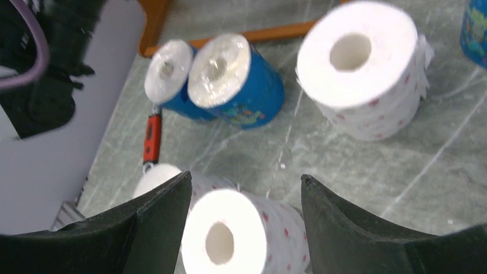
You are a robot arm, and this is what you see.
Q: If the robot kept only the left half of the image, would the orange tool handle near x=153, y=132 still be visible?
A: Yes
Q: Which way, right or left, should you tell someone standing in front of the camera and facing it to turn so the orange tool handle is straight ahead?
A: Right
